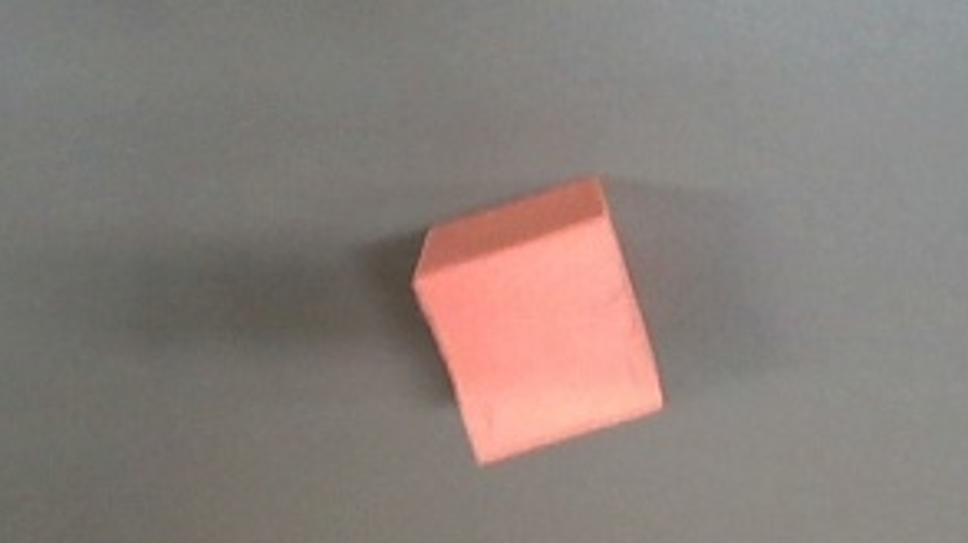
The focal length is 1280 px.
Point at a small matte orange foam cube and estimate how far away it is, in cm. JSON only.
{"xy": [525, 284], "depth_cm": 37.8}
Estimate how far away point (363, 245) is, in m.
0.44
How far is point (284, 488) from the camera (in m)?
0.47
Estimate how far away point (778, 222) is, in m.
0.43
